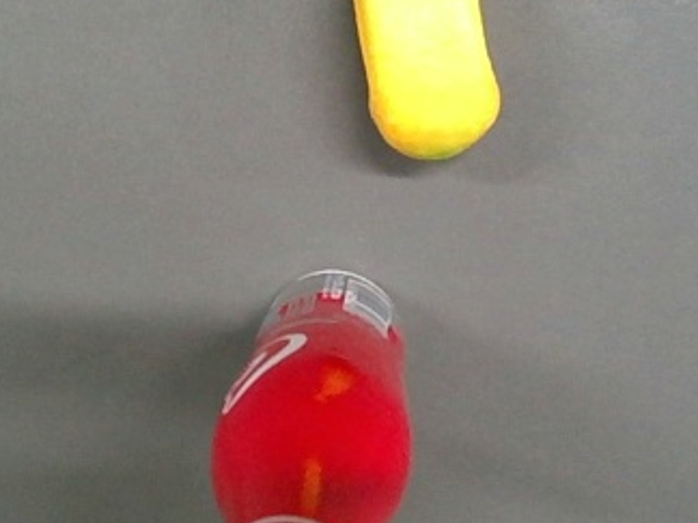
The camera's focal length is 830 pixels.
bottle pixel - 306,472
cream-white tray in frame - no
